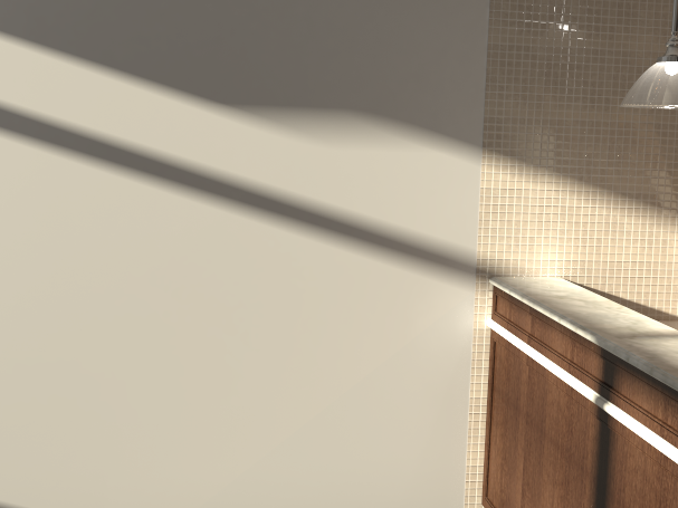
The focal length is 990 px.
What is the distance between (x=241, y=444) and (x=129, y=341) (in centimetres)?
64

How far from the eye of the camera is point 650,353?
9.37 feet

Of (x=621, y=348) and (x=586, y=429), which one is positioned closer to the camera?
(x=621, y=348)

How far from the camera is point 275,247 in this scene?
4.03 metres

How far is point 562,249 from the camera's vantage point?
166 inches

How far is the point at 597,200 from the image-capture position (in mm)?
4196

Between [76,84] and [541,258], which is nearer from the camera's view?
[76,84]

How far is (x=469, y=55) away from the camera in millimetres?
4030

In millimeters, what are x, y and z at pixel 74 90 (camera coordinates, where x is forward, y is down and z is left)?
(3828, -637, 1032)

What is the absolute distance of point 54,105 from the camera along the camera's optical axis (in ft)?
12.5

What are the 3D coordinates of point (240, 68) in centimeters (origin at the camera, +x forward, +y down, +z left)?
(391, -74, 39)

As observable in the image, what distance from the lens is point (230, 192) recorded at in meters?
3.97

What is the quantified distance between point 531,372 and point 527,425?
21 cm

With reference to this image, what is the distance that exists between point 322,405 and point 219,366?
1.51ft

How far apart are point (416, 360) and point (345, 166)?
2.86 feet

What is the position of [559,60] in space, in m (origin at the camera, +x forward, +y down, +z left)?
(4.09, -0.81, -0.92)

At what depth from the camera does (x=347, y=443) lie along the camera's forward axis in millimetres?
4191

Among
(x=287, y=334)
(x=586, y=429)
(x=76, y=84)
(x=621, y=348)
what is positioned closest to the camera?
(x=621, y=348)

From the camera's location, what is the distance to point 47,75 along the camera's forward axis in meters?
3.81

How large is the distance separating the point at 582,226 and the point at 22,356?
2.37m

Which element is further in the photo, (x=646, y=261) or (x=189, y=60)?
(x=646, y=261)

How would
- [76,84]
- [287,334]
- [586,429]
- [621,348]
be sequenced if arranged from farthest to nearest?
[287,334]
[76,84]
[586,429]
[621,348]

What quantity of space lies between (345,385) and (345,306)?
1.10 ft
